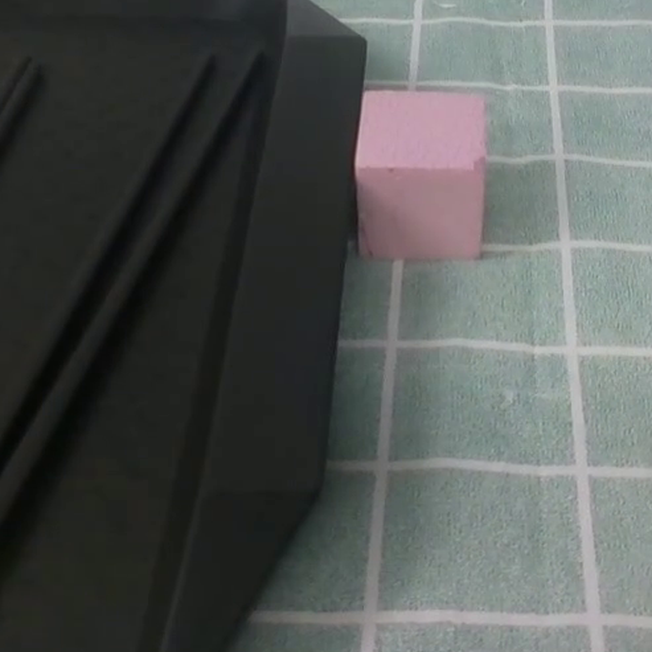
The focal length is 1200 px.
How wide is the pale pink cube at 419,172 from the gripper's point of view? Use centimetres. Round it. About 4 cm.
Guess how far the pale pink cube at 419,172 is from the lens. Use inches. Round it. About 13 in.
